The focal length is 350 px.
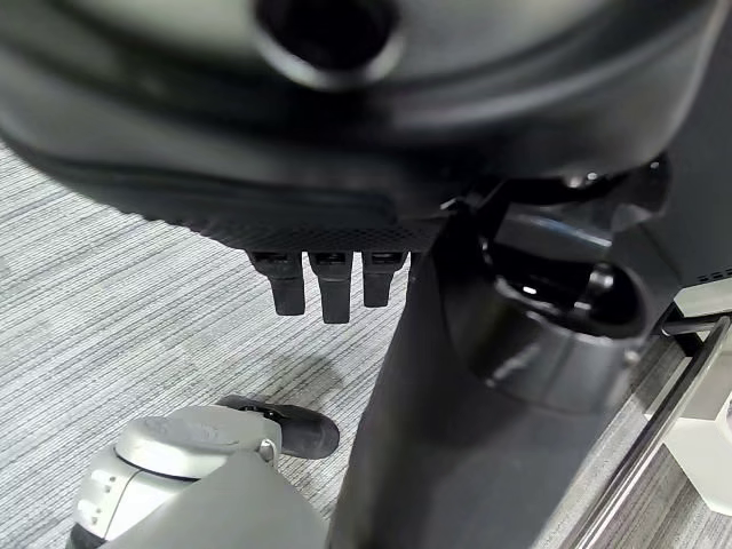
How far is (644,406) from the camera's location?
29.37 inches

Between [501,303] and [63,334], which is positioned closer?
[501,303]

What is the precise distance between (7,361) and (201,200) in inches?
25.51

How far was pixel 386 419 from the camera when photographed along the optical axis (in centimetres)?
7.8

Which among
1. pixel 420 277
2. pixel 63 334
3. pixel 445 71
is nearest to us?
pixel 445 71

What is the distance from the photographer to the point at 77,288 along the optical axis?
513mm

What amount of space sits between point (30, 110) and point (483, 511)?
0.10 meters

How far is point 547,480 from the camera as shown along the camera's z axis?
0.07 metres

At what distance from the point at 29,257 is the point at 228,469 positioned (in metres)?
0.56

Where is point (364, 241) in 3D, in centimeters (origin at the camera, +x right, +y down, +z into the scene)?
(-0.5, -1.2, 8.4)

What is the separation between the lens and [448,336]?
0.203 feet

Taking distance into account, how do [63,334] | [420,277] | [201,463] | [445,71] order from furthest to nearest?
[63,334], [201,463], [420,277], [445,71]

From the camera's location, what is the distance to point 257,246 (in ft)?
0.31

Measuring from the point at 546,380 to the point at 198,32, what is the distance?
0.220 ft

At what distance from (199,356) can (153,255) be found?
0.18 meters

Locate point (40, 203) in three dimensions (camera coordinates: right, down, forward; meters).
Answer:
(-0.520, -0.133, 0.519)

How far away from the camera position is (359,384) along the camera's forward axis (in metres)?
0.61

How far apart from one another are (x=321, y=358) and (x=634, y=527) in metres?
0.73

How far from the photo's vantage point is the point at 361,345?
24.61 inches

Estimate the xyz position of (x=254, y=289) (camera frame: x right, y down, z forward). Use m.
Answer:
(-0.219, -0.001, 0.589)

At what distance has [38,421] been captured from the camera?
18.52 inches

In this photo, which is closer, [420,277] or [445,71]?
[445,71]

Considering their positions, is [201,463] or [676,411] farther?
[676,411]
